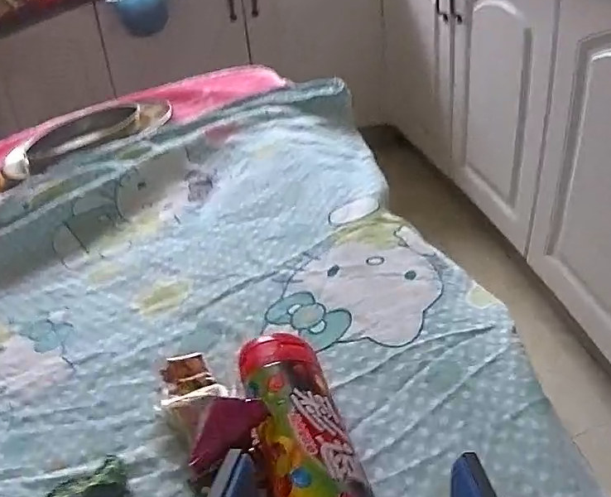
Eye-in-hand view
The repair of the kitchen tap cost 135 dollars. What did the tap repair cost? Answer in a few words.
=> 135 dollars
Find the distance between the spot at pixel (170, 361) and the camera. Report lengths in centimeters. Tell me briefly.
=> 22.5 centimeters.
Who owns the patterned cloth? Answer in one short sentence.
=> The photo can't show who owns the cloth.
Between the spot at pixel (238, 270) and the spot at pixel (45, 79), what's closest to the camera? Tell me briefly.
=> The spot at pixel (238, 270).
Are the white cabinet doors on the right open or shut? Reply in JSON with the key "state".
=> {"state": "shut"}
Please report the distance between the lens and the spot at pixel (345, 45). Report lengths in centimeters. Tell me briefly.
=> About 149.3 centimeters.
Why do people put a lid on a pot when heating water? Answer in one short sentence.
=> A lid keeps the heat in, so the water boils sooner.
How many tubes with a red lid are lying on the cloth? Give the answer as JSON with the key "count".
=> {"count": 1}
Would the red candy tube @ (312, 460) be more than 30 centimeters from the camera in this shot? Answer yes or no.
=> no
